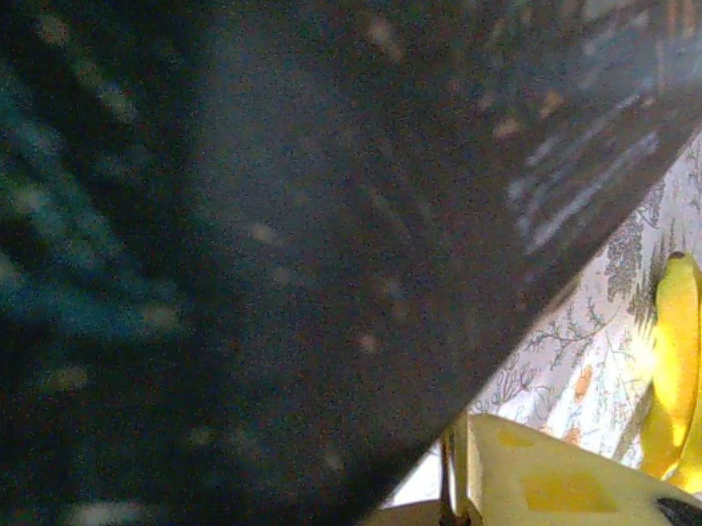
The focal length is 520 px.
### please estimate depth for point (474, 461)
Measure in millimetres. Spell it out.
seventy-four millimetres

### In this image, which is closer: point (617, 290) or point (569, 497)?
point (569, 497)

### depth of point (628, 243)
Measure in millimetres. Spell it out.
two hundred eighty-nine millimetres

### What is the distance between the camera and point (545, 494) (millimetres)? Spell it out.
seventy-one millimetres

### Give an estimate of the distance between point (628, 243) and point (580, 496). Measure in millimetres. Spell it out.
two hundred fifty-nine millimetres

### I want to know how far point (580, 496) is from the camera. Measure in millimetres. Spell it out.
sixty-nine millimetres

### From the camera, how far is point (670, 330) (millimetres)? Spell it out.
three hundred thirty-seven millimetres

